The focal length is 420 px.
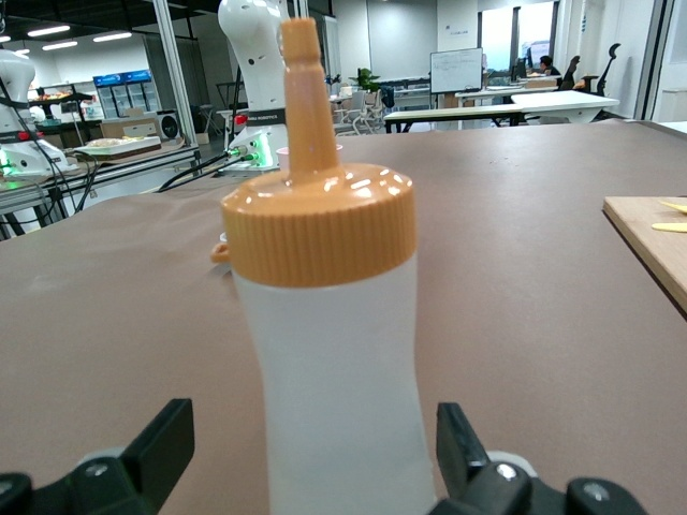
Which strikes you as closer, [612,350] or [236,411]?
[236,411]

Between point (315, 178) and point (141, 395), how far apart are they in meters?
0.26

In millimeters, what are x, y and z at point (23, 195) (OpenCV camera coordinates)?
(-1014, -199, 1291)

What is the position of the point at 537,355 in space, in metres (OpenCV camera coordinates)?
(0.133, 0.067, 0.289)

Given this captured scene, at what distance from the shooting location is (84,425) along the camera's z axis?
0.861 feet

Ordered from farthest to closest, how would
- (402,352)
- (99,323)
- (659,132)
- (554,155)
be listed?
(659,132) → (554,155) → (99,323) → (402,352)

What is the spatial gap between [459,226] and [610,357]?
0.29 meters

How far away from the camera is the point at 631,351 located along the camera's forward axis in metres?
0.28

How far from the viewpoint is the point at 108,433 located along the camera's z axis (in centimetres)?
25.3

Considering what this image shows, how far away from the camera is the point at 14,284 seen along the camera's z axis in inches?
19.36

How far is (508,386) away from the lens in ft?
0.86

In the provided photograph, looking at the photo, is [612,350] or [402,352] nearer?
[402,352]

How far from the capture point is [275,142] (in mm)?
1024

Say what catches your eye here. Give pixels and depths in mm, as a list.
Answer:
- sauce (333,353): 98 mm

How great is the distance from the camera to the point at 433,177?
82.9 centimetres

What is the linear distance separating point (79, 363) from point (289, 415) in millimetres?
296

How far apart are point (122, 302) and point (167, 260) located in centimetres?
11.0

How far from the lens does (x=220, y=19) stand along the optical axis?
2.838 feet
